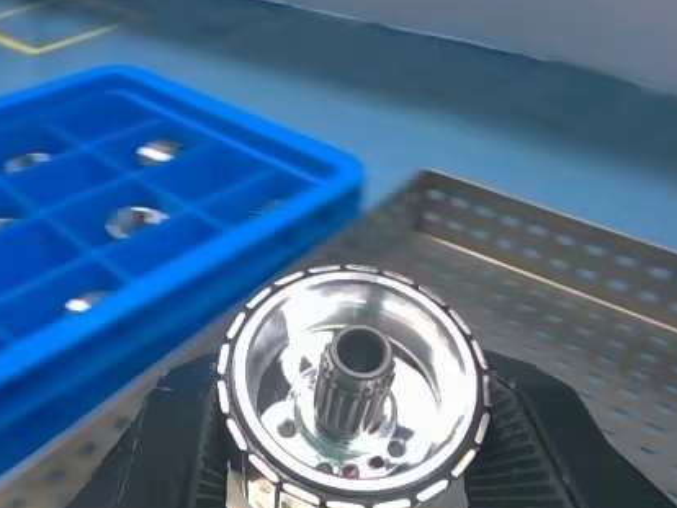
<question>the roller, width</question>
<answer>1.5 inches</answer>
